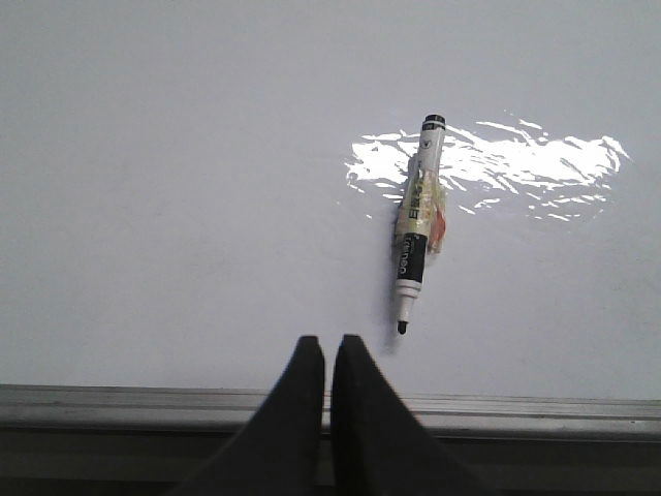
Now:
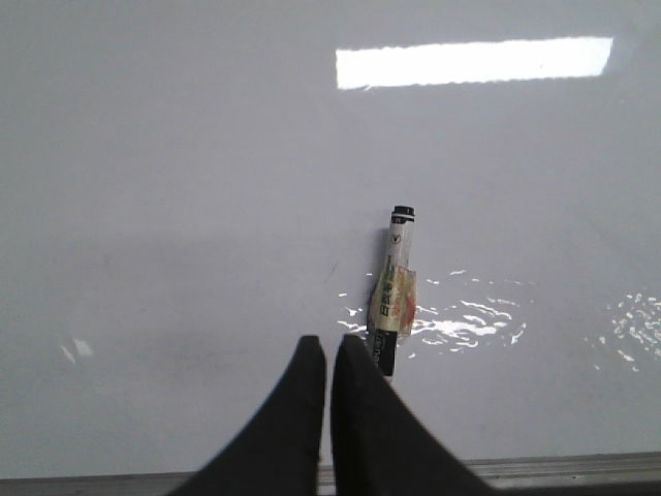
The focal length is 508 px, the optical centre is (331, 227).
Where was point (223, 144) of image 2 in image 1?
[253, 64]
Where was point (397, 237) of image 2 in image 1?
[427, 142]
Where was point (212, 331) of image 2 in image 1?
[225, 237]
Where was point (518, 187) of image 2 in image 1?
[550, 121]
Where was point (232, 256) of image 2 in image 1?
[253, 166]
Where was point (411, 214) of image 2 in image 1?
[442, 121]
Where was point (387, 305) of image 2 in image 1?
[417, 208]
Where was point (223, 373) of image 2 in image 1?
[233, 281]
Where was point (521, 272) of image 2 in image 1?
[557, 201]
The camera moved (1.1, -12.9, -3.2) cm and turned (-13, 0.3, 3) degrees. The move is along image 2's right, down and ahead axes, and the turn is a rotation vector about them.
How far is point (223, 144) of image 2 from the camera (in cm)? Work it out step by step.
In image 1: (253, 64)
Lens distortion: small
Without the rotation = (253, 64) rotated by (13, -0.3, -3) degrees = (229, -71)
Shift in y = -71 - 144 = -215 px
Pixels from centre = -71 - 227 = -298 px
Depth = (focal length * move down - pixels from centre * move ahead) / shift = (508 * (-12.9) - (-298) * (-3.2)) / (-215) = (-6553.2 - 953.6) / (-215) = -7506.8 / (-215) = 34.9 cm
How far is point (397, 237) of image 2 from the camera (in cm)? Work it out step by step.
In image 1: (427, 142)
Lens distortion: small
Without the rotation = (427, 142) rotated by (13, -0.3, -3) degrees = (423, 11)
Shift in y = 11 - 237 = -226 px
Pixels from centre = 11 - 227 = -216 px
Depth = (focal length * move down - pixels from centre * move ahead) / shift = (508 * (-12.9) - (-216) * (-3.2)) / (-226) = (-6553.2 - 691.2) / (-226) = -7244.4 / (-226) = 32.1 cm
